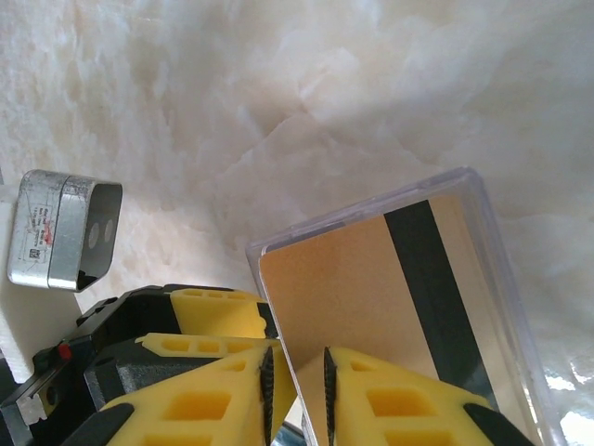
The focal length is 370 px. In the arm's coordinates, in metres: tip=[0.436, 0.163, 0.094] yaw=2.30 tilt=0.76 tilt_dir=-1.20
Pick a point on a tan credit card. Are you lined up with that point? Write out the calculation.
Tan credit card: at (371, 280)
Spot straight below the gripper: (299, 364)
Gap right in the picture ≈ 0.012 m
Gap up in the picture ≈ 0.023 m
Picture right, in the arm's axes = (cos(yaw), sin(yaw)) = (cos(2.30), sin(2.30)) = (-0.666, 0.746)
Picture up, in the arm's axes = (-sin(yaw), cos(yaw)) = (-0.746, -0.666)
Move = gap right · picture right + gap up · picture up = 0.012 · (-0.666, 0.746) + 0.023 · (-0.746, -0.666) = (-0.025, -0.006) m
New position = tip + move = (0.436, 0.163) + (-0.025, -0.006) = (0.411, 0.157) m
Distance to move = √((-0.025)² + (-0.006)²) = 0.026 m
Lined up (within 0.02 m)? 0.026 ≥ 0.02, so no
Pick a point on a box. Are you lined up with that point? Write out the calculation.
Box: at (473, 186)
Spot straight below the gripper: (299, 364)
Gap right in the picture ≈ 0.015 m
Gap up in the picture ≈ 0.041 m
Picture right, in the arm's axes = (cos(yaw), sin(yaw)) = (cos(2.30), sin(2.30)) = (-0.666, 0.746)
Picture up, in the arm's axes = (-sin(yaw), cos(yaw)) = (-0.746, -0.666)
Move = gap right · picture right + gap up · picture up = 0.015 · (-0.666, 0.746) + 0.041 · (-0.746, -0.666) = (-0.041, -0.016) m
New position = tip + move = (0.436, 0.163) + (-0.041, -0.016) = (0.395, 0.147) m
Distance to move = √((-0.041)² + (-0.016)²) = 0.044 m
Lined up (within 0.02 m)? 0.044 ≥ 0.02, so no
